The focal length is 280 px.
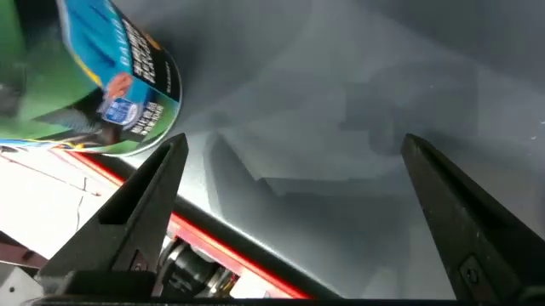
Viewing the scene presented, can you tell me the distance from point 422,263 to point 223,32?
162mm

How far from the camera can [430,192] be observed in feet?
0.345

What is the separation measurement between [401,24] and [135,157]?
6.39 inches

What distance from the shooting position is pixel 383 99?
0.143m

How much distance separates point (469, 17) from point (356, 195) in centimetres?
10.8

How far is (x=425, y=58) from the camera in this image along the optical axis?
5.60 inches

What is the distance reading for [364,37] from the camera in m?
0.146

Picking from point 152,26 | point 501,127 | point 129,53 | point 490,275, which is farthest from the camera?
point 152,26

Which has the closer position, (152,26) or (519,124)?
(519,124)

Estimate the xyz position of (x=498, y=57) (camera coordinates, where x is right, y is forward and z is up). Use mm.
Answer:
(112, 139, 49)

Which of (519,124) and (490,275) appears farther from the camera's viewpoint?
(519,124)

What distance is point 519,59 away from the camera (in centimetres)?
13.9

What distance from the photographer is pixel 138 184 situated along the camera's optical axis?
0.094m

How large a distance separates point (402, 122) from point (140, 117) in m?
0.128

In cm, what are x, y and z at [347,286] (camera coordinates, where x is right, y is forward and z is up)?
(3.8, 14.6, -6.8)

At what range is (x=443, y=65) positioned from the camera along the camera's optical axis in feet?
0.463

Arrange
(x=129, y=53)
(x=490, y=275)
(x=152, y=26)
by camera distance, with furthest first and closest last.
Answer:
(x=152, y=26) > (x=129, y=53) > (x=490, y=275)

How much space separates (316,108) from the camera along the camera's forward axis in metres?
0.148

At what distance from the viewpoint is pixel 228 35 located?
0.157 m

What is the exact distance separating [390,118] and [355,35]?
0.156 ft

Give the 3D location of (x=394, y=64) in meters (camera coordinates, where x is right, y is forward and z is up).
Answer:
(0.062, 0.143, 0.047)

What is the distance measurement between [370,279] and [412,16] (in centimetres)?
13.8

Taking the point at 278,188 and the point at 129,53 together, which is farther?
the point at 278,188
